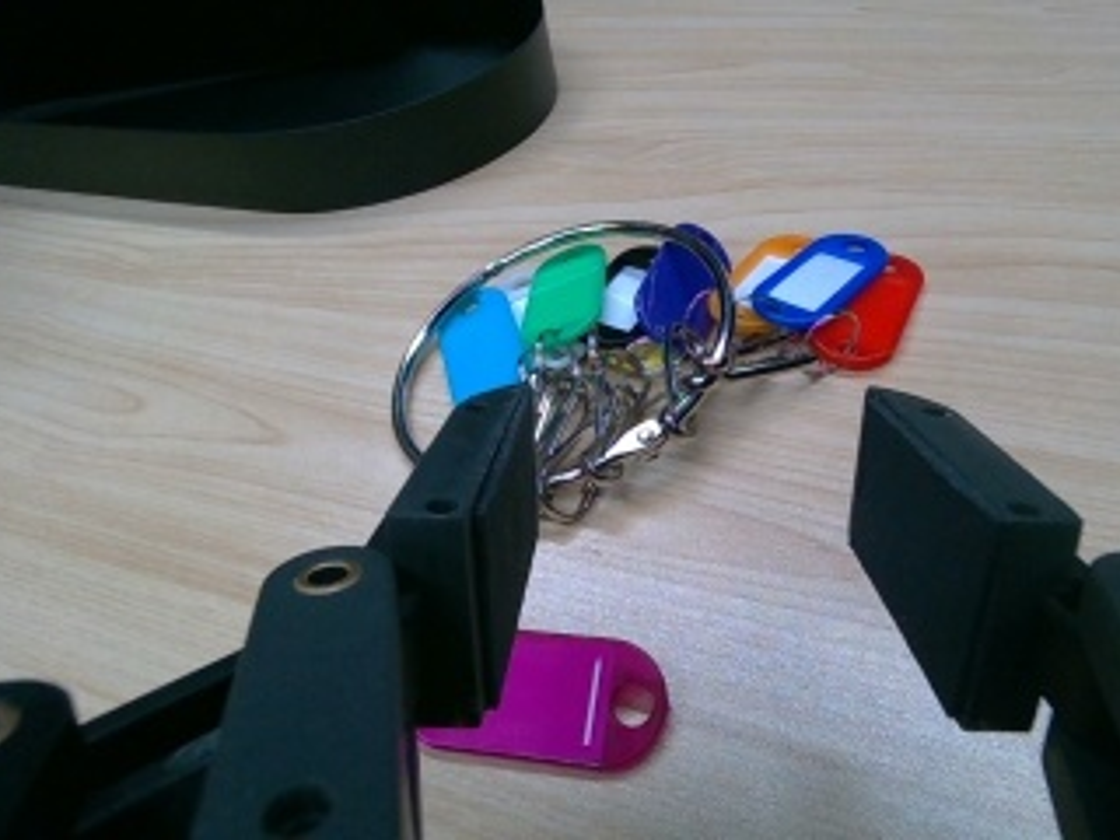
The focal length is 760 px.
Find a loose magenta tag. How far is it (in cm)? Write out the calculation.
Location: (572, 698)
Endpoints: (542, 759), (555, 634)
Apparent size = √((555 - 542)² + (759 - 634)²) = 126 px
Physical size ≈ 2.0 cm
Distance from the camera = focal length × physical size / apparent size = 760 × 2.0 / 126 = 12.1 cm
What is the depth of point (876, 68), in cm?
29.8
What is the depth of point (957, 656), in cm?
7.7
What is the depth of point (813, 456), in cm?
16.7
